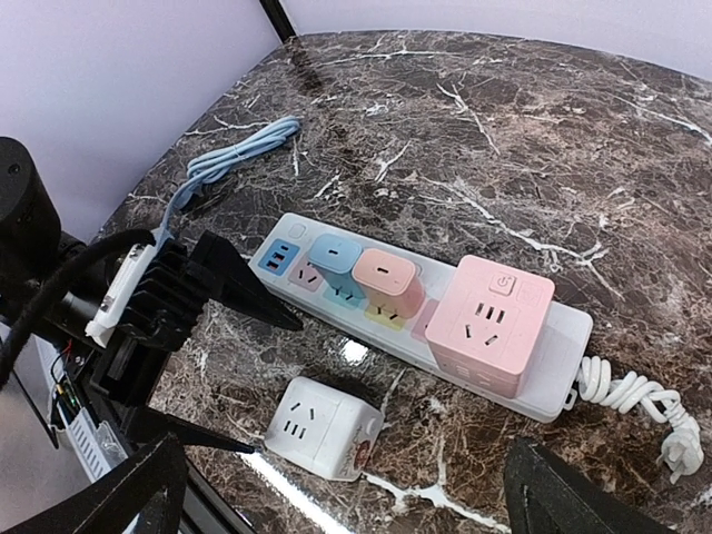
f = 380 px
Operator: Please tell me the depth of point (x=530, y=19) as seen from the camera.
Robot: 46.2 cm
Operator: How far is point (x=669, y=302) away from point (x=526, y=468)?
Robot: 26.0 cm
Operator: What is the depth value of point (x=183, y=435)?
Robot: 18.2 cm
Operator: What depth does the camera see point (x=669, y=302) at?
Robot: 22.8 cm
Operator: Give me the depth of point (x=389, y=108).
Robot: 47.2 cm
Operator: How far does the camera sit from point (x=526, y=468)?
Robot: 8.1 cm
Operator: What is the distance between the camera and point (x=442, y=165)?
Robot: 38.6 cm
